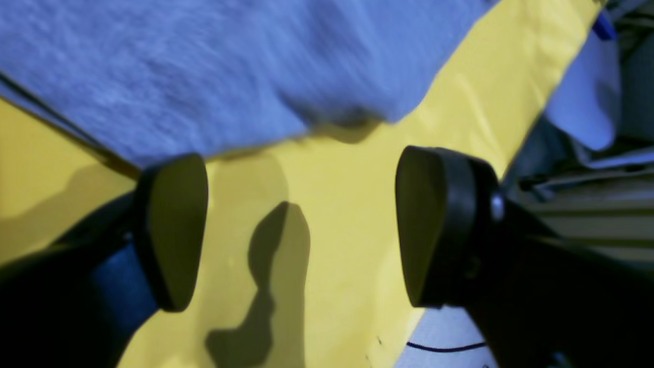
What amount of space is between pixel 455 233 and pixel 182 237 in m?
0.065

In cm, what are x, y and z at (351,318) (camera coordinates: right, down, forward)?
(1.2, 6.7, 18.6)

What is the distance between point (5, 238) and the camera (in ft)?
0.373

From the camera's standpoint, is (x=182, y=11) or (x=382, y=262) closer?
(x=182, y=11)

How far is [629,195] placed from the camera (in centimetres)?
129.2

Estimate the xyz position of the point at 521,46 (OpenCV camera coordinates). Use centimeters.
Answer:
(16.4, -11.6, 33.0)

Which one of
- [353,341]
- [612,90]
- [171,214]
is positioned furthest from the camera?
[612,90]

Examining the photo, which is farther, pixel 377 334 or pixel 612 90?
pixel 612 90

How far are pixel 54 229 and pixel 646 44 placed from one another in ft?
5.608

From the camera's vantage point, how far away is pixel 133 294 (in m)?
0.077

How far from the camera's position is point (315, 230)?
0.180 metres

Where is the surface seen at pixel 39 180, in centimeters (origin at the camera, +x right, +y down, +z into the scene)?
(-9.5, -0.1, 12.0)

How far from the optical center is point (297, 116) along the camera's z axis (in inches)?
6.82

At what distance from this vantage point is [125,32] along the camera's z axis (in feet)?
0.435

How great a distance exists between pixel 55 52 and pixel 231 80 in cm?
6.0

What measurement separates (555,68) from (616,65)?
3.947 feet

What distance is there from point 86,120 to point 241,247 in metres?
0.074

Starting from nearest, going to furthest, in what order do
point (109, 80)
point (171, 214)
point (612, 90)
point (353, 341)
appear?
point (171, 214) → point (109, 80) → point (353, 341) → point (612, 90)

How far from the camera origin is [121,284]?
0.073 meters

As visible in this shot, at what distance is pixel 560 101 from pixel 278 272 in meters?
1.134

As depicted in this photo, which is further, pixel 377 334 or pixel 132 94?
pixel 377 334

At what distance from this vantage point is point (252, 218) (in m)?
0.162

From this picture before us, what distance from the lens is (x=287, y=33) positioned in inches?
6.39
